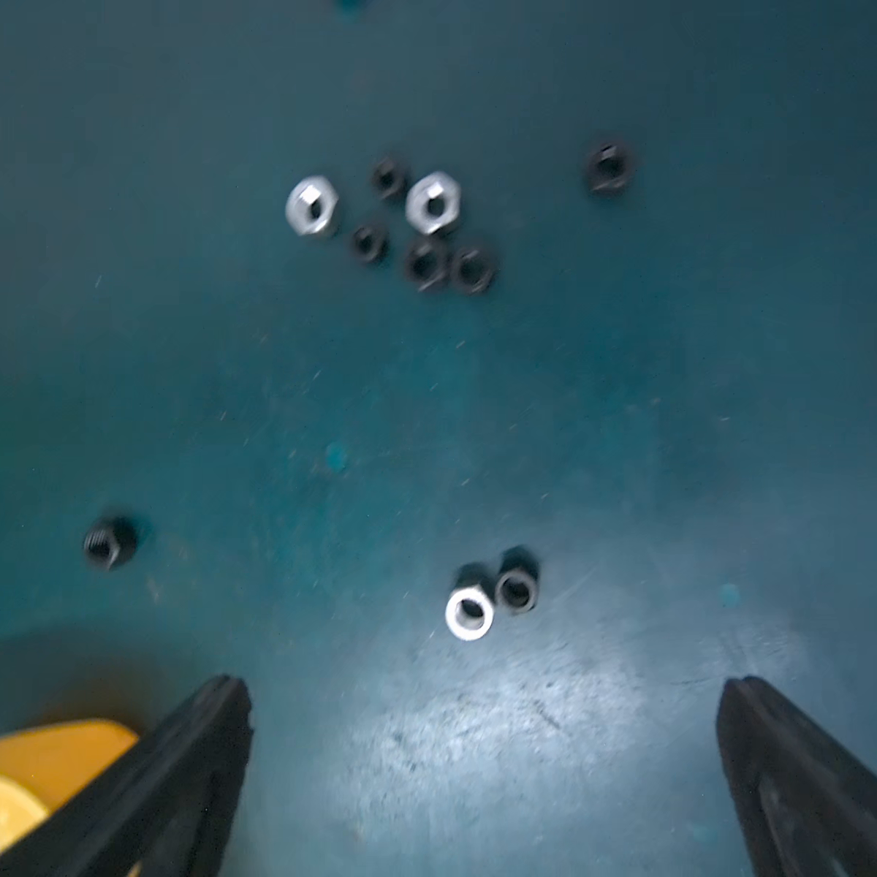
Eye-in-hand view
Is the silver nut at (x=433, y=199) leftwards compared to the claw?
Yes
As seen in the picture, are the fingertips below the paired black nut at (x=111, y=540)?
Yes.
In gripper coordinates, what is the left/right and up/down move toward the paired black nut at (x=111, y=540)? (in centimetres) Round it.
Move 21 cm to the left and 9 cm down.
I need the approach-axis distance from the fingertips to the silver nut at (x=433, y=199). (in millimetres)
That'd be 212 mm.
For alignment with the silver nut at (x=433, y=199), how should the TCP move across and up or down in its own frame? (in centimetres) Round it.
To center the silver nut at (x=433, y=199) on the tool axis, the gripper moves 2 cm to the left and 7 cm up.
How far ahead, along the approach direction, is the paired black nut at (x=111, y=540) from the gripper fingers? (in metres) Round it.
0.17 m forward.
